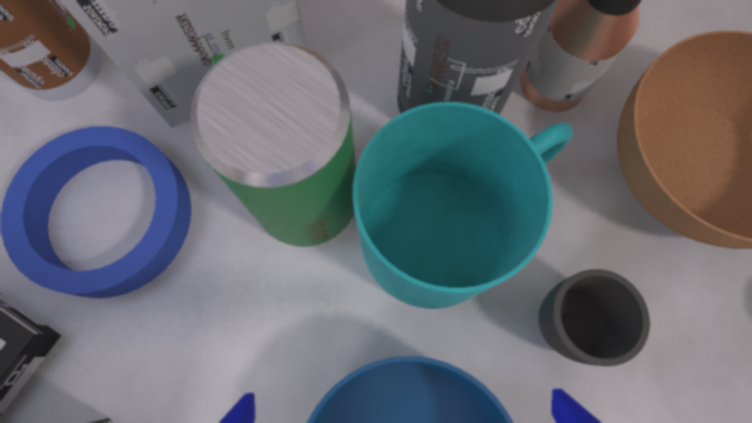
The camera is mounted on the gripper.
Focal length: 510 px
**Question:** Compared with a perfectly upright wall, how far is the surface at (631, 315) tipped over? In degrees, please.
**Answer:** roughly 2°

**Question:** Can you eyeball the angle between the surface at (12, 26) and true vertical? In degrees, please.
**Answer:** roughly 0°

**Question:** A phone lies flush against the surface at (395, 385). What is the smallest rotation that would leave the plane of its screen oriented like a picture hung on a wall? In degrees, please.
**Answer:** roughly 90°

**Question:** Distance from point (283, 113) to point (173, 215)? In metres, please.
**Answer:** roughly 0.127 m

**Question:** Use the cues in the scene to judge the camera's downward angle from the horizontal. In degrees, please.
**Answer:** roughly 74°

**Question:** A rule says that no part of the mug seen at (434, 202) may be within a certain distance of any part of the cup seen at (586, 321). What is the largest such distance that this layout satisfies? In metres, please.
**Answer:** roughly 0.027 m

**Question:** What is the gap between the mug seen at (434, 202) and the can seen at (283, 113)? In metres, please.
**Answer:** roughly 0.004 m

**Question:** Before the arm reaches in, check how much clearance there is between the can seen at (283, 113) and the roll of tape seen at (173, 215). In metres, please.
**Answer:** roughly 0.039 m

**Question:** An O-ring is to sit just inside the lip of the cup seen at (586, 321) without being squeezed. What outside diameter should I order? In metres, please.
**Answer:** roughly 0.042 m

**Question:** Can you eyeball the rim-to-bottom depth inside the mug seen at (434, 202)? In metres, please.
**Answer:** roughly 0.088 m

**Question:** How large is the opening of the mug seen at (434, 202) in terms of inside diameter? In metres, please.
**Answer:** roughly 0.086 m

